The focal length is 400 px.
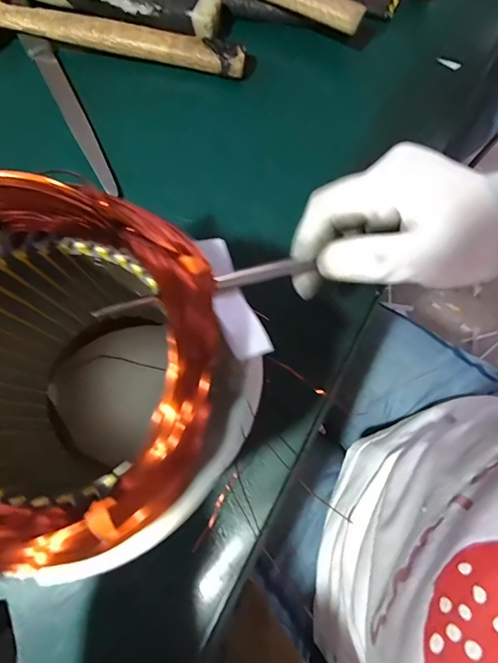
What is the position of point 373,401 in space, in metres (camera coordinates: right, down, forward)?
(0.158, 0.089, 0.501)

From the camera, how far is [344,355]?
307 mm

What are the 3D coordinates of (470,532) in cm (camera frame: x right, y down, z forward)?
(11.1, 10.1, 19.9)

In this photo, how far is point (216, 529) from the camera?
0.950 ft

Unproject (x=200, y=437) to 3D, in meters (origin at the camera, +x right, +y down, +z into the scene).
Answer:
(-0.019, 0.041, 0.151)

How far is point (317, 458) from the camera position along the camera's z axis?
511mm

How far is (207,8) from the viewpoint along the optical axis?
338 mm

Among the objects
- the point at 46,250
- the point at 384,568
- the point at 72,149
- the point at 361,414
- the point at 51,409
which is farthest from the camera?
the point at 361,414

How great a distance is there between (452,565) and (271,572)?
0.314 m

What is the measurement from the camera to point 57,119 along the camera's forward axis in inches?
13.75

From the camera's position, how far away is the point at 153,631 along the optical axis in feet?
1.273

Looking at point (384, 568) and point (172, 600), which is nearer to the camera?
point (384, 568)

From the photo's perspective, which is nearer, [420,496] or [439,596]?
[439,596]

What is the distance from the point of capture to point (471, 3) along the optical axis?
0.374 m

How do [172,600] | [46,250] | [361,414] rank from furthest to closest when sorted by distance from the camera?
[361,414] > [172,600] > [46,250]

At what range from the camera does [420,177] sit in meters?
0.188

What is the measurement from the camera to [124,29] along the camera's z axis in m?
0.340

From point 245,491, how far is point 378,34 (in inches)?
16.59

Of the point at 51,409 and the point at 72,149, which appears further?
the point at 72,149

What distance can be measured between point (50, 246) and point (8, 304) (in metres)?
0.045

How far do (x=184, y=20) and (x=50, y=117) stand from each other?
14.4 cm

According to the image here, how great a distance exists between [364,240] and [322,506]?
1.149ft

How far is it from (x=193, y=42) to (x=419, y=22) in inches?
8.55
